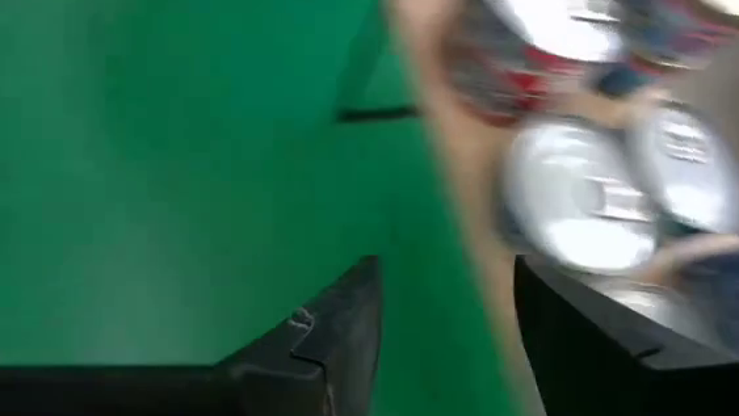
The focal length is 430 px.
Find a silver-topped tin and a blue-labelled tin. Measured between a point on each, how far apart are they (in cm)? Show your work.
Silver-topped tin: pixel (575, 201), depth: about 20.0 cm
Blue-labelled tin: pixel (725, 281), depth: about 20.8 cm
Gap across the image: about 8.7 cm
Depth gap = 20.8 - 20.0 = 0.8 cm
Distance = sqrt(gap across the image^2 + depth gap^2) = sqrt(8.7^2 + 0.8^2) = 8.7 cm
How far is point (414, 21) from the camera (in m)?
0.249
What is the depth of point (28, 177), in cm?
28.0
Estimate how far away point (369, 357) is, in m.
0.085
